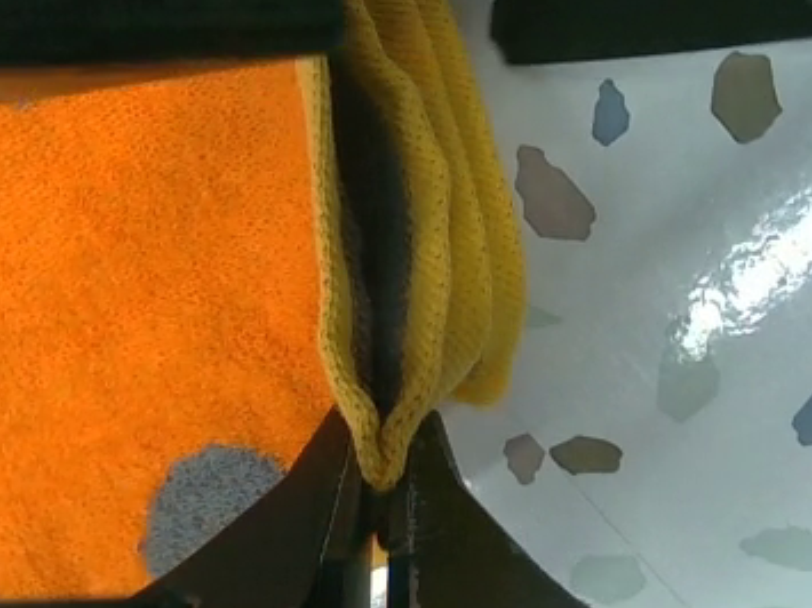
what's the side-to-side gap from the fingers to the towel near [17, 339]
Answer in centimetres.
left by 7.5
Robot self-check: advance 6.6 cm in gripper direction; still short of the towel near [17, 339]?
No.
